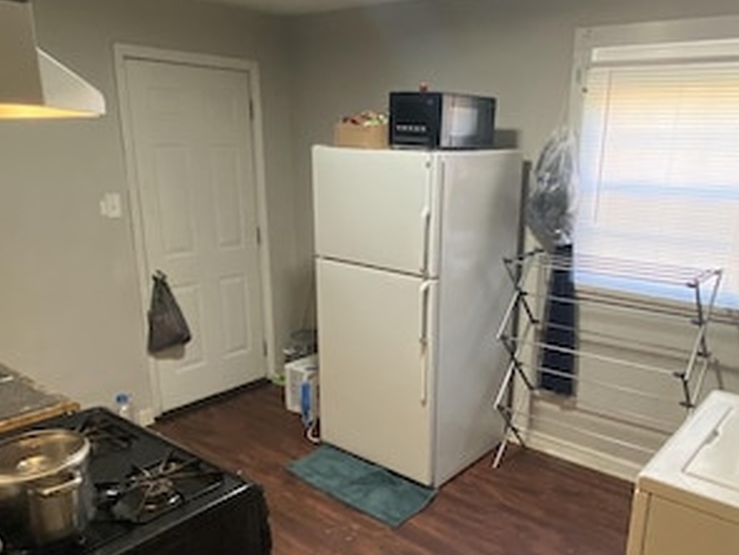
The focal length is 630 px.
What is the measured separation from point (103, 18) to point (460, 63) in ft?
5.68

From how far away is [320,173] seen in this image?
307 centimetres

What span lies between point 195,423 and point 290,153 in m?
1.79

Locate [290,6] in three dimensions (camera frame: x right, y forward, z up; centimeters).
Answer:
(-41, 368, 147)

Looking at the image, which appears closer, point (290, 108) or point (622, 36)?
point (622, 36)

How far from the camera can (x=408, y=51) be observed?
349 cm

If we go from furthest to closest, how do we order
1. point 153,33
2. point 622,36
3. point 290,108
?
point 290,108, point 153,33, point 622,36

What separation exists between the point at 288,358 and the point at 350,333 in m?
0.98

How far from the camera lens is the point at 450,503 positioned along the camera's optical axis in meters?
2.82

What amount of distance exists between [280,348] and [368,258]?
1586 millimetres

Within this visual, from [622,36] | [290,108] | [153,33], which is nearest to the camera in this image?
[622,36]

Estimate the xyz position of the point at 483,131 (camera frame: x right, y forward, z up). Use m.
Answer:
(0.55, 3.00, 0.67)

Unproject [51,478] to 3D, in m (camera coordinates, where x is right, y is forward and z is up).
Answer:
(-0.58, 1.20, -0.38)

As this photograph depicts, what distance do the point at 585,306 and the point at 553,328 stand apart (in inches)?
8.0

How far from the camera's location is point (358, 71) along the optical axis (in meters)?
3.75

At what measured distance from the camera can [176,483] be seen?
1.42 meters

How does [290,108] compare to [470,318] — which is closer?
[470,318]

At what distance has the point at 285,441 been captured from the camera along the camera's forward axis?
349cm

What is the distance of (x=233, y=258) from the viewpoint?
4007mm

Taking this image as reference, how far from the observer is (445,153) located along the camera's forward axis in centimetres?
266

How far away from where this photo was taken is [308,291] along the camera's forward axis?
172 inches

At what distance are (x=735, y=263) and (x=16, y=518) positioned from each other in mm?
2623

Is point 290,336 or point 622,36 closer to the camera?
point 622,36
